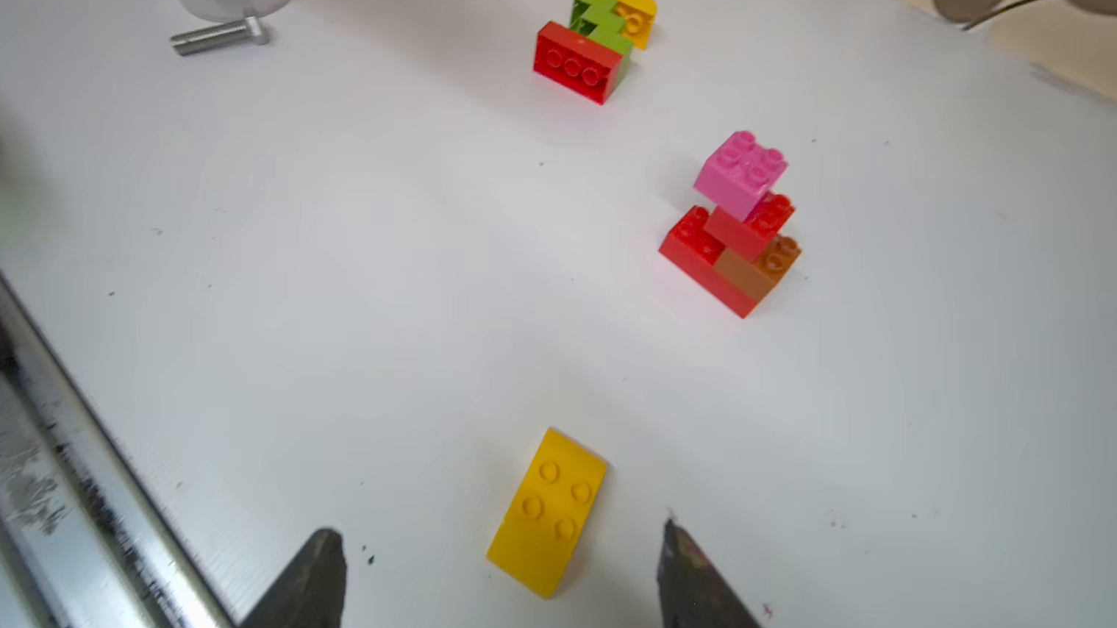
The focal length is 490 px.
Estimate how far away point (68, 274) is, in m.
0.28
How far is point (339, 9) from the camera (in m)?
0.43
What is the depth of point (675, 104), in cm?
39.8
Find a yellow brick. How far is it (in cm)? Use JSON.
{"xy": [545, 513], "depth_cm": 22.3}
